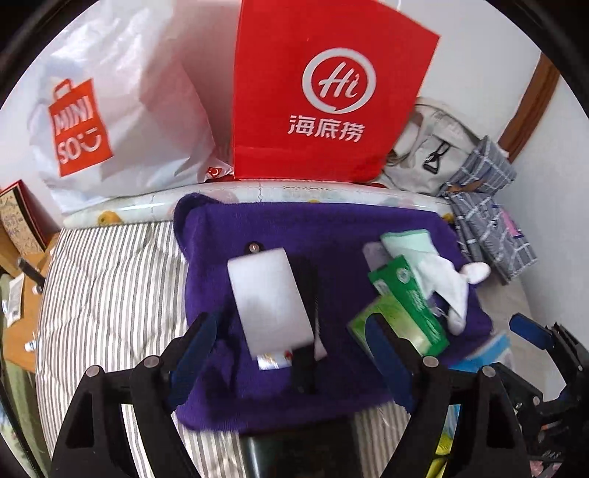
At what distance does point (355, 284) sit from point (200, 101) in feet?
0.960

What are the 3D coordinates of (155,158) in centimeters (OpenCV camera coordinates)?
(-14.1, -10.2, 18.9)

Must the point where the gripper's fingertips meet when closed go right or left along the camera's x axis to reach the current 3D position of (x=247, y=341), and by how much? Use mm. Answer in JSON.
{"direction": "left", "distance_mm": 31}

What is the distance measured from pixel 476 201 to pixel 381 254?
259 millimetres

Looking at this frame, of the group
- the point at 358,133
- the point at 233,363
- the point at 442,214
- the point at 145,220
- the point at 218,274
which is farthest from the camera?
the point at 442,214

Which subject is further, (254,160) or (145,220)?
(254,160)

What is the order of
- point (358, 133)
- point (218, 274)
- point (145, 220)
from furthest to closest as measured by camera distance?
point (358, 133)
point (145, 220)
point (218, 274)

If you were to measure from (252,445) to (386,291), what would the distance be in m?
0.192

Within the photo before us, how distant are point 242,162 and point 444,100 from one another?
17.00 inches

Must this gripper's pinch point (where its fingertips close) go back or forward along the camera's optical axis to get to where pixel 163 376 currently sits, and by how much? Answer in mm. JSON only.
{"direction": "back", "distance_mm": 67}

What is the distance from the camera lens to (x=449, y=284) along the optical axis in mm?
199

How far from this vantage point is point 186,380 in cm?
7.2

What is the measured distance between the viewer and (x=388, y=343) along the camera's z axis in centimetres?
8.3

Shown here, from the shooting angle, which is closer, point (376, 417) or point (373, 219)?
point (376, 417)

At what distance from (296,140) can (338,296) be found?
191 mm

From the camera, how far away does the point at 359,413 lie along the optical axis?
0.170m

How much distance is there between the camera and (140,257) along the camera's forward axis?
211 millimetres

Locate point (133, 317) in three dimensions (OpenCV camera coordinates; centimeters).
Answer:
(-15.7, 6.1, 17.9)

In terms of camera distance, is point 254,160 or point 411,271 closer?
point 411,271

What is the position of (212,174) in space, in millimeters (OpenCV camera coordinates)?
(-103, -106, 272)

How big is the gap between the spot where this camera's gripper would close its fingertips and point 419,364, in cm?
7.9

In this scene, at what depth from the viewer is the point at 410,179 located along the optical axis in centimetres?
33.6

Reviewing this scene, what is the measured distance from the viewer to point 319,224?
25.4cm

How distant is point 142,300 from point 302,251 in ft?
0.584

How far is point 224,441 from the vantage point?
0.139 m

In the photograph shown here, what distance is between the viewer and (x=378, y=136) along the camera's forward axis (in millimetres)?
259

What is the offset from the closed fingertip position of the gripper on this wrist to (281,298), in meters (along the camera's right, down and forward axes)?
(-0.007, -0.002, 0.040)
